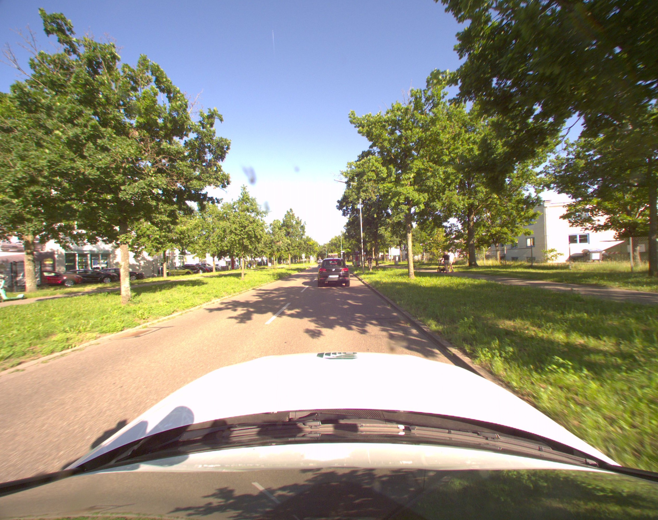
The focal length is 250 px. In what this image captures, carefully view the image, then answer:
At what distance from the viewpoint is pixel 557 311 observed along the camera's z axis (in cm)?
544

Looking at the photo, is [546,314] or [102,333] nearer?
[546,314]

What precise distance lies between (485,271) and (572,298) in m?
10.7

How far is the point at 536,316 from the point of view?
17.1ft

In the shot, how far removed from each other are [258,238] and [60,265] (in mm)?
20591

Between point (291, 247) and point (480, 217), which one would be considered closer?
point (480, 217)

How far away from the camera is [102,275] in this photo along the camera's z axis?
83.6 feet

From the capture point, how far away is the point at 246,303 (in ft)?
31.6

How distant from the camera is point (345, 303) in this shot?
8609 millimetres

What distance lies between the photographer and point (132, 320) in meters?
6.87

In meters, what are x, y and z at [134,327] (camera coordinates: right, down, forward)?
(-5.26, 1.79, 6.51)

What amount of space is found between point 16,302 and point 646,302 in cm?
2284

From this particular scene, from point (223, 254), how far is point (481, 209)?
137ft

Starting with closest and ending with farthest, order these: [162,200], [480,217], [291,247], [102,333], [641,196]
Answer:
[102,333] < [162,200] < [641,196] < [480,217] < [291,247]

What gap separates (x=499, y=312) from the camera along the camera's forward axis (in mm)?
5839

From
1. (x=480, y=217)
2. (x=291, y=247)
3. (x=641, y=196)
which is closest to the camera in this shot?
(x=641, y=196)

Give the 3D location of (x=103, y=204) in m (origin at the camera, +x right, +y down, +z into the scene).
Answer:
(-9.00, -2.10, 9.64)

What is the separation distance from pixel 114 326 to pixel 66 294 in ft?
43.7

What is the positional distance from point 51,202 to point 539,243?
40555 millimetres

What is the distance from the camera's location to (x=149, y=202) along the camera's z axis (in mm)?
10256

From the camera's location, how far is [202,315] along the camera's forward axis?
775 centimetres

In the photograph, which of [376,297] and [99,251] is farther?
[99,251]

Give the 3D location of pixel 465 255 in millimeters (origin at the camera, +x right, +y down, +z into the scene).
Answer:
(16774, -451, 31316)
